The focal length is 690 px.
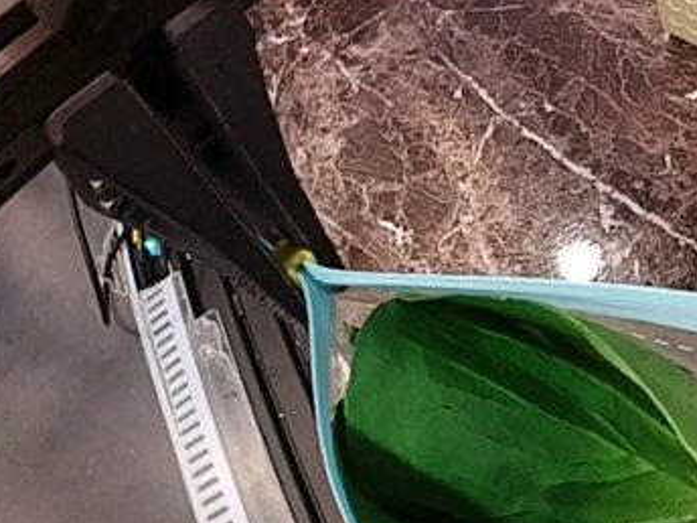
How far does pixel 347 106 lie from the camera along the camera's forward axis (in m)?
0.54

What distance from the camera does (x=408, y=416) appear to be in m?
0.15

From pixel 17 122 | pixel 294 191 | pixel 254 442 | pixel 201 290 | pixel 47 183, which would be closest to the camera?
pixel 17 122

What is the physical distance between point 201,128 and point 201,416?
34.3 cm

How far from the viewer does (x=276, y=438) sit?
439 mm

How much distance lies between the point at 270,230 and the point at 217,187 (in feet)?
0.06

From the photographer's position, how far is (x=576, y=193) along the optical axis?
0.42 meters

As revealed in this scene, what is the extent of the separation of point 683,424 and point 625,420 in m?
0.02

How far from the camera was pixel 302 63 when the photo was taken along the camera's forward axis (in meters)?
0.58

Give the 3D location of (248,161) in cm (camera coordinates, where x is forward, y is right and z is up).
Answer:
(16.0, -2.3, 2.3)

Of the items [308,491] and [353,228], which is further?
[353,228]

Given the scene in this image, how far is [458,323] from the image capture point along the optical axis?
16.1 cm

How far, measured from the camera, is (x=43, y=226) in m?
0.65

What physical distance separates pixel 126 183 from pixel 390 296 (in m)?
0.07

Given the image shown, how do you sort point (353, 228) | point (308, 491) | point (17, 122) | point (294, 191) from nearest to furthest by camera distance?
1. point (17, 122)
2. point (294, 191)
3. point (308, 491)
4. point (353, 228)

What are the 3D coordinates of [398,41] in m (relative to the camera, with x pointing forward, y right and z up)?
(0.547, 0.039, 0.179)

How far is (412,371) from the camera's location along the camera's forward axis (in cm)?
15.3

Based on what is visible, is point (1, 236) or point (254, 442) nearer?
point (254, 442)

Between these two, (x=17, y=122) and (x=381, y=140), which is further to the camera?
(x=381, y=140)

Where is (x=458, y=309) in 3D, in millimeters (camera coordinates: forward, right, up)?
(161, 26, -11)

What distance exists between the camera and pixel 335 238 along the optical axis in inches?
19.20

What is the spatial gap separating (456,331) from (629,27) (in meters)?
0.39

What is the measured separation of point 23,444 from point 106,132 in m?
0.49
